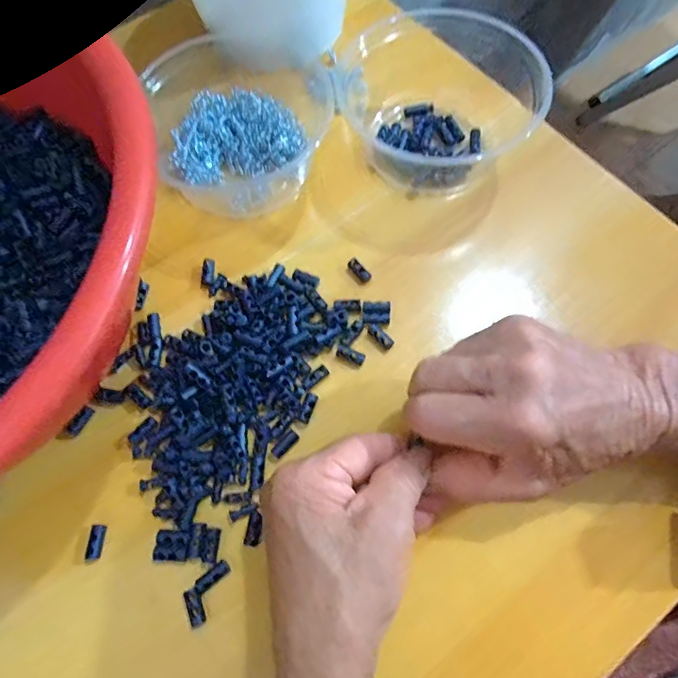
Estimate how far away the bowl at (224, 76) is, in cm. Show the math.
Endpoints: (151, 113), (334, 113)
Physical span ~ 13.6 cm
Span in the image = 334 - 151 = 183 px
Focal length ~ 450 px
Distance from the camera = focal length * physical span / span in the image = 450 * 13.6 / 183 = 33.4 cm
